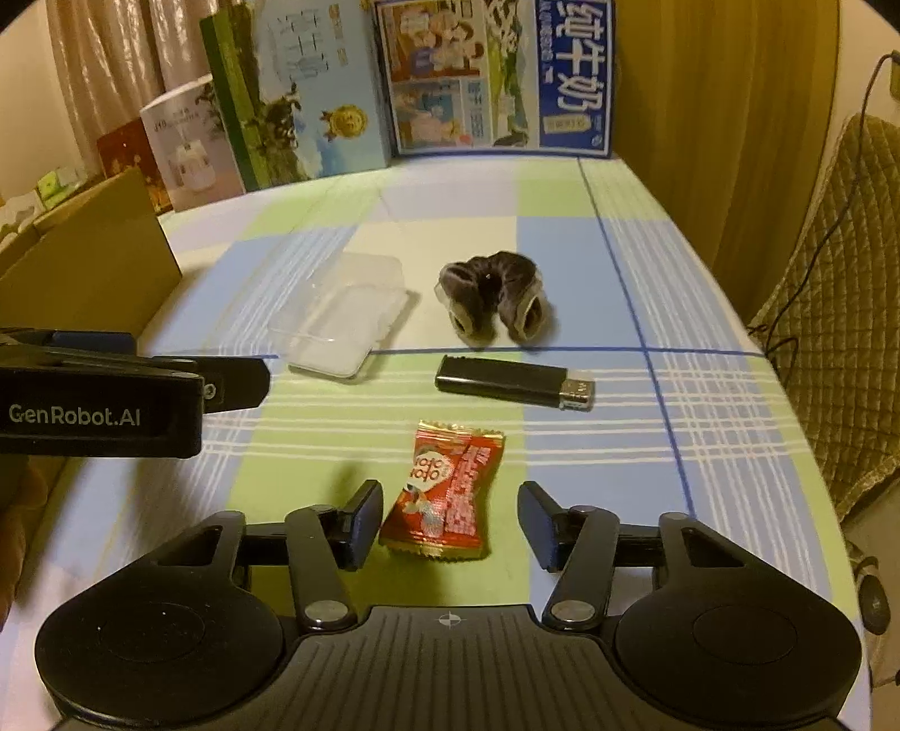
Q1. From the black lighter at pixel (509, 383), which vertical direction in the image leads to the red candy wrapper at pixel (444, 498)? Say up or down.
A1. down

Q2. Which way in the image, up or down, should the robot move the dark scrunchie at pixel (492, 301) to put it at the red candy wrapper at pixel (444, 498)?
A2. down

